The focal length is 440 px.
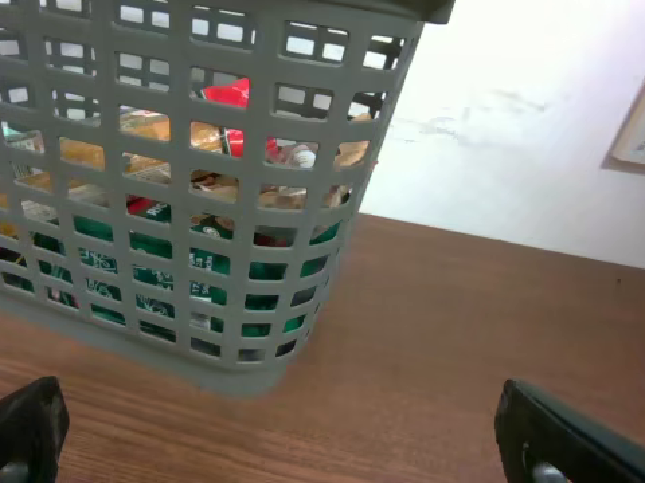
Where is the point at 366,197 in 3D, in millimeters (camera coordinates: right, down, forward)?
(59, -61, 621)

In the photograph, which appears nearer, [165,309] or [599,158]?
[165,309]

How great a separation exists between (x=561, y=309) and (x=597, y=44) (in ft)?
0.985

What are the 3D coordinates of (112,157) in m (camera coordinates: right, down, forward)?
(-0.103, -0.041, 0.204)

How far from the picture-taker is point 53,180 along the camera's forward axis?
0.722 feet

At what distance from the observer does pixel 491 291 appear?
50.3 cm

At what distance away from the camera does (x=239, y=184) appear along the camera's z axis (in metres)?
0.199

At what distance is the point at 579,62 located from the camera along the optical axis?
20.68 inches

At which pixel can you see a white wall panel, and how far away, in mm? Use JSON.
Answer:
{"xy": [625, 99], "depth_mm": 542}

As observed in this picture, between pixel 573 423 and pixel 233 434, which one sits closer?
pixel 573 423

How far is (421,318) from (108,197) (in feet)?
1.025

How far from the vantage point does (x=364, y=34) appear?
6.52 inches

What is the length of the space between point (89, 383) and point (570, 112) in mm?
588

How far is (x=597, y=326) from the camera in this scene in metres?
0.483

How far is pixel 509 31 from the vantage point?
0.514m

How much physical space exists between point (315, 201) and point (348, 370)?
0.614 feet

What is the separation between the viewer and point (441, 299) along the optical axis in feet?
1.536
